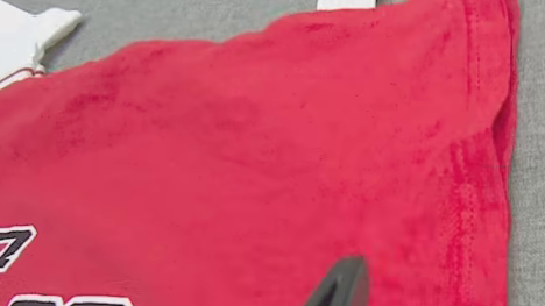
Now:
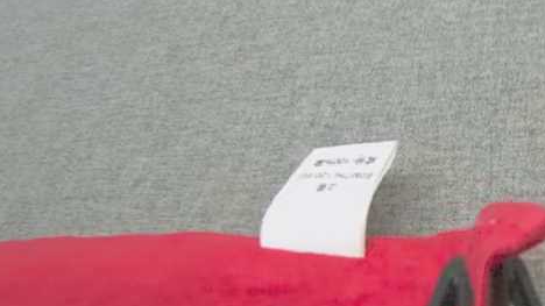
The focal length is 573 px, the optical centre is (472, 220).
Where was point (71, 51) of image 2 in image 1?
out of view
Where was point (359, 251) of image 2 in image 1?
[368, 9]
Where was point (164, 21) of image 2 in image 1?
out of view
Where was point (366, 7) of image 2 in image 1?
out of view
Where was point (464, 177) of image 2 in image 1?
out of view
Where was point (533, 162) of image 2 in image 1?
out of view
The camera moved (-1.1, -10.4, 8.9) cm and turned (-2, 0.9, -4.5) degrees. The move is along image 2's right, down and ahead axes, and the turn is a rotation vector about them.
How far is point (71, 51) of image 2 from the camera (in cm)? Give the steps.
Match in image 1: out of view, so can't triangulate
Estimated depth ~ 23.9 cm
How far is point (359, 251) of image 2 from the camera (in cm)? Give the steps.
Match in image 1: (368, 9)
Lens distortion: small
Without the rotation = (368, 9) rotated by (2, -0.9, 4.5) degrees = (375, -23)
Disparity in y = -23 - 251 = -274 px
Pixels from centre = -23 - 220 = -243 px
Depth = (focal length * move down - pixels from centre * move ahead) / disparity = (573 * (-10.4) - (-243) * 8.9) / (-274) = (-5959.2 - (-2162.7)) / (-274) = -3796.5 / (-274) = 13.9 cm
